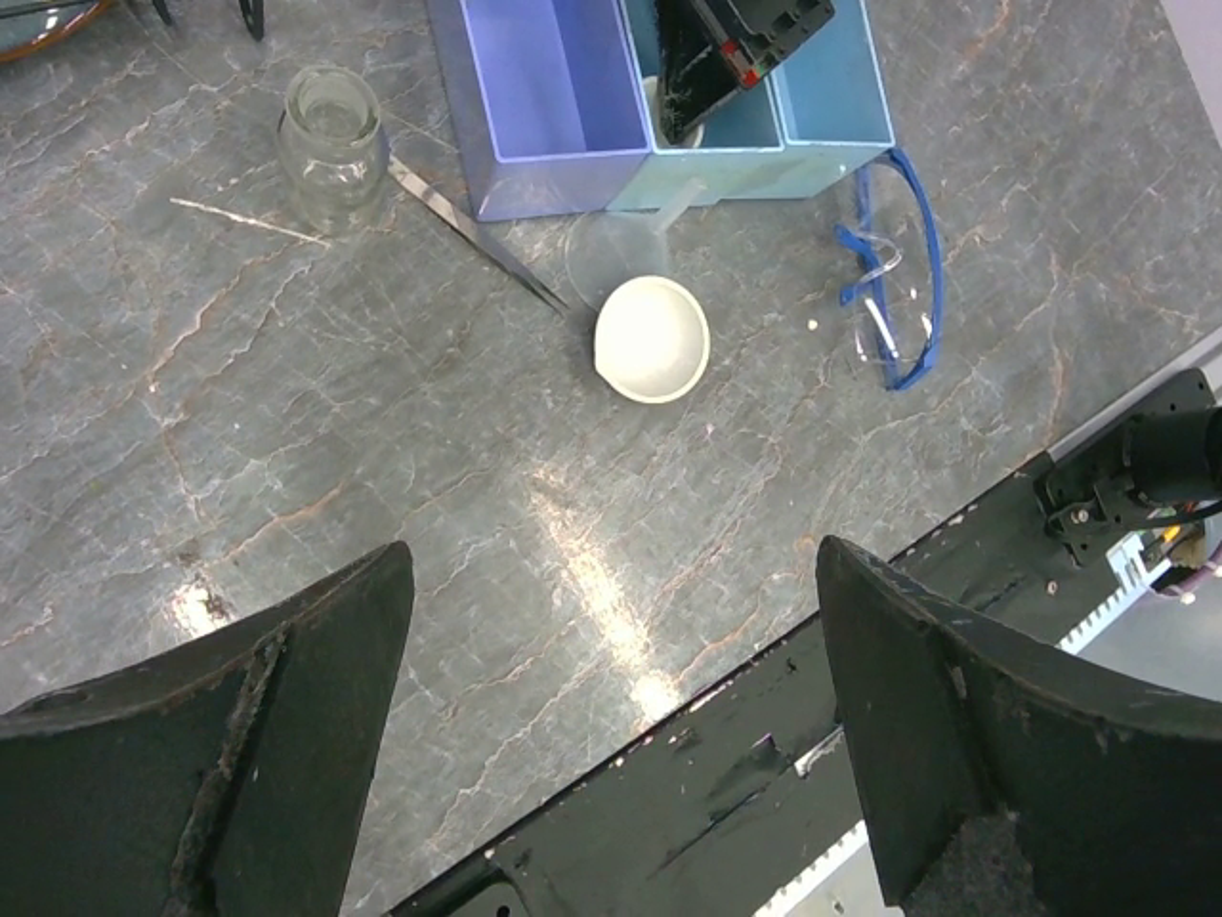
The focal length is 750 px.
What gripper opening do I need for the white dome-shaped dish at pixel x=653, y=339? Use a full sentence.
The white dome-shaped dish at pixel x=653, y=339 has a width of 6.4 centimetres.
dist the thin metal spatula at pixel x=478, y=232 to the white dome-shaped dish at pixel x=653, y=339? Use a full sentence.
distance from the thin metal spatula at pixel x=478, y=232 to the white dome-shaped dish at pixel x=653, y=339 is roughly 10.6 centimetres
